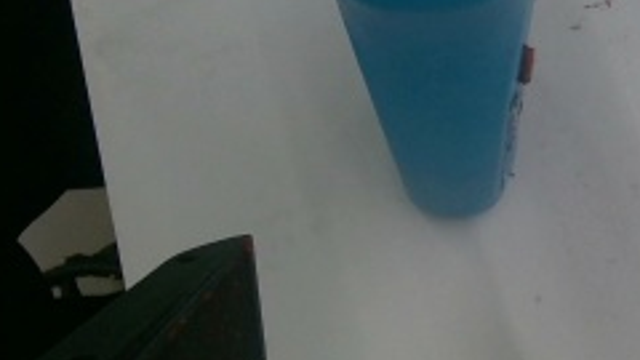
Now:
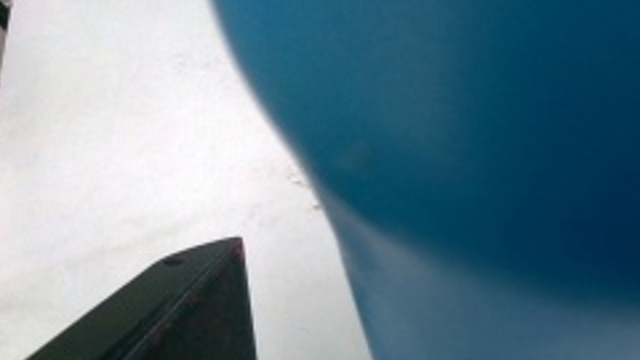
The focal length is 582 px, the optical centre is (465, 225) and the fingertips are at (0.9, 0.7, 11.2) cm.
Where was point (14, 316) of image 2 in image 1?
[116, 48]
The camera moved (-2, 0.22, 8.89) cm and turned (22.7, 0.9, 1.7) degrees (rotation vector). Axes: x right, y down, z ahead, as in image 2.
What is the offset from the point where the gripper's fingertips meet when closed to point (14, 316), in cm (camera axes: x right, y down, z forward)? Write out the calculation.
Match in image 1: (116, 48)
Lens distortion: small
With the camera's turn undone = (116, 48) rotated by (-22.7, -0.9, -1.7) degrees = (114, 294)
Disparity in x = 114 − 14 = 100 px
Pixels from centre = 114 − 465 = -351 px
Depth = (focal length × move right − pixels from centre × move ahead) / disparity = (582 × (-2) − (-351) × 8.89) / 100 = (-1164 − (-3120.39)) / 100 = 1956.39 / 100 = 19.6 cm
Right of the camera ≈ -15.4 cm
Down from the camera ≈ 3.1 cm
Offset = (right, down, depth) − fingertips = (-15.4, 3.1, 19.6) − (0.9, 0.7, 11.2) = (-16.3, 2.4, 8.4) cm
Between the fingers? no
